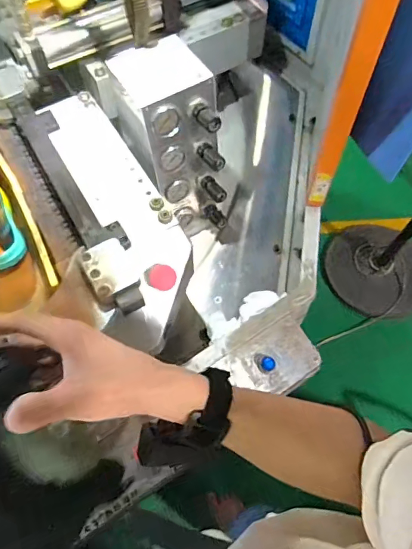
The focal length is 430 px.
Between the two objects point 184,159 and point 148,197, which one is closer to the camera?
point 148,197

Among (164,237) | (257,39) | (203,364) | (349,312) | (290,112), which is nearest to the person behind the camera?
(164,237)

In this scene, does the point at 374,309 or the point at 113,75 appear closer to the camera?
the point at 113,75

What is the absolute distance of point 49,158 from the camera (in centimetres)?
68.8

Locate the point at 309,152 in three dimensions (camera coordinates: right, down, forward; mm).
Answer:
(240, -285, 1017)

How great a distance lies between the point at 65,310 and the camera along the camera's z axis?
1.923 feet

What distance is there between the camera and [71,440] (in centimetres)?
32.4

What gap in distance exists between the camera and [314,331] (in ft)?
5.550

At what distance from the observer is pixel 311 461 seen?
0.377m

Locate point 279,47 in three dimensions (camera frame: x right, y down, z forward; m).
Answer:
(0.200, -0.614, 1.172)

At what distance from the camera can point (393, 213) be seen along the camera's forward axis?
1569 mm

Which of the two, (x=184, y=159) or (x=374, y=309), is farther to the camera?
(x=374, y=309)

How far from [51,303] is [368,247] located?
1.343m

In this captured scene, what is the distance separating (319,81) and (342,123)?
469mm

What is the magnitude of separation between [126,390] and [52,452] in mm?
72

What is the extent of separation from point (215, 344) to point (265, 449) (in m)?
0.377

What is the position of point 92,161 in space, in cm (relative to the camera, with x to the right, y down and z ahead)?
(-19.8, -19.8, 74.7)

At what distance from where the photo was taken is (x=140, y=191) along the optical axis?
709 millimetres

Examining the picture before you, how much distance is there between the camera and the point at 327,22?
3.303ft

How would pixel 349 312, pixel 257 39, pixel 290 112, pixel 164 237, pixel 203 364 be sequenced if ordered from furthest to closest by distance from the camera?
pixel 349 312, pixel 290 112, pixel 257 39, pixel 203 364, pixel 164 237

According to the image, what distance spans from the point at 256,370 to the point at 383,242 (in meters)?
1.074

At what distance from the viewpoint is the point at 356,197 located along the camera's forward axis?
1647 millimetres

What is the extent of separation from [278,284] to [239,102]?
54.4 centimetres
